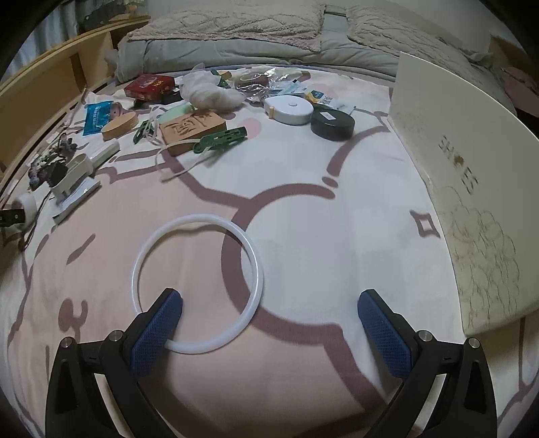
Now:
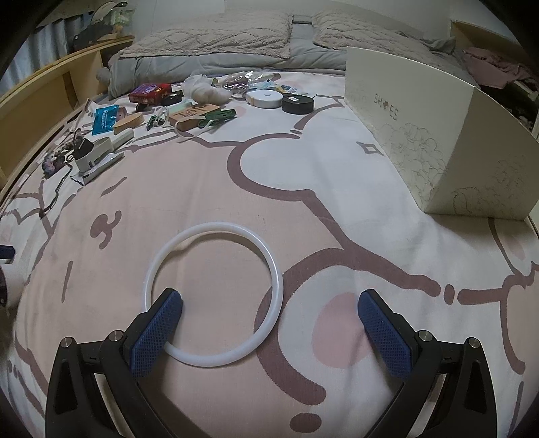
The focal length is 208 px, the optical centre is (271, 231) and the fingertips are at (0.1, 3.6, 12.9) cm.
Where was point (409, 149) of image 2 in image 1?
[478, 248]
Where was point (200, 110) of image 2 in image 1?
[199, 122]
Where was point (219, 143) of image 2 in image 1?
[216, 195]
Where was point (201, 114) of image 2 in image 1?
[197, 133]
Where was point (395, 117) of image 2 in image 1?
[471, 189]
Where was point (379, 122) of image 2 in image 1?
[440, 177]
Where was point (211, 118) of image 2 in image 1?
[208, 143]
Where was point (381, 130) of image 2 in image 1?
[441, 191]
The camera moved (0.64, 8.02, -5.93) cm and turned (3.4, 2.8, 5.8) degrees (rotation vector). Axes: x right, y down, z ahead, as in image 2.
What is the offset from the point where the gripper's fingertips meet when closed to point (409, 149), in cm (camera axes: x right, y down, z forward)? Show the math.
In image 1: (478, 248)
Lens distortion: too large to triangulate
Estimated depth ~ 15.2 cm
Right of the camera ~ 12.9 cm
Down from the camera ~ -7.7 cm
From the fingertips = (right, down, depth) - fingertips = (12.9, -7.7, 15.2) - (0.1, 3.6, 12.9) = (12.8, -11.3, 2.3) cm
Would the fingertips close on that exact spot? no
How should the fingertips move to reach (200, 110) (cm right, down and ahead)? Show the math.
In image 1: (199, 122)
Lens distortion: too large to triangulate
Estimated depth ~ 25.1 cm
Right of the camera ~ -10.3 cm
Down from the camera ~ -17.6 cm
From the fingertips = (right, down, depth) - fingertips = (-10.3, -17.6, 25.1) - (0.1, 3.6, 12.9) = (-10.4, -21.2, 12.2) cm
Would the fingertips close on that exact spot? no
